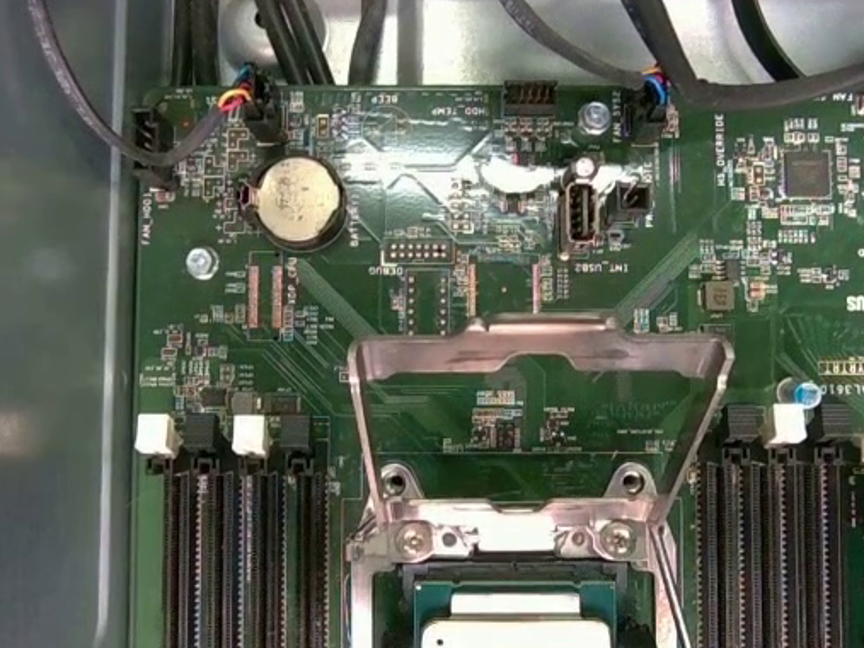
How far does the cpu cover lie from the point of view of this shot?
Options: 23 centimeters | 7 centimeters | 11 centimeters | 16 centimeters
16 centimeters
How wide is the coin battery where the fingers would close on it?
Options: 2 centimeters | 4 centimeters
2 centimeters
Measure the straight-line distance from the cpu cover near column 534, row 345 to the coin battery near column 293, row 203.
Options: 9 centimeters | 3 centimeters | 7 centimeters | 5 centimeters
7 centimeters
